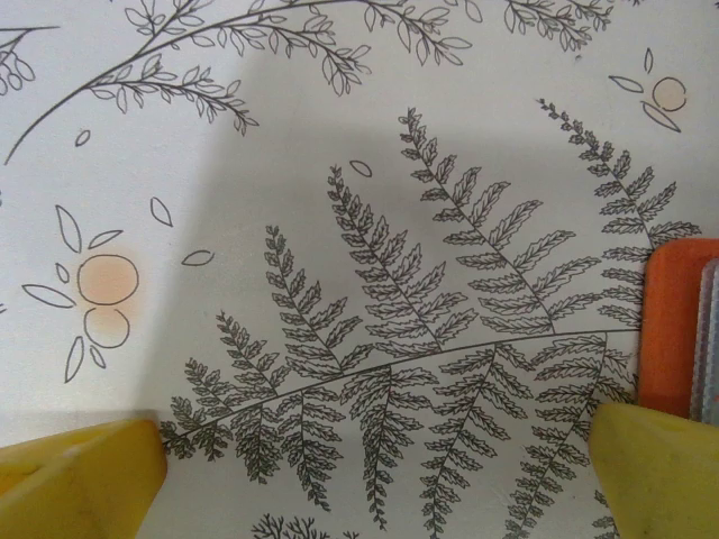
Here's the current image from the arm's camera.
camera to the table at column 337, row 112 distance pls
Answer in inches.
3.6
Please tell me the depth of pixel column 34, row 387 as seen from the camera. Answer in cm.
9.2
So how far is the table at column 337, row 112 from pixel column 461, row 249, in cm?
3.9
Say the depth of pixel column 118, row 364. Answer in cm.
9.2
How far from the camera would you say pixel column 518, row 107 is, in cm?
9.2
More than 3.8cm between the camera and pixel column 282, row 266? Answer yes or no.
Yes.
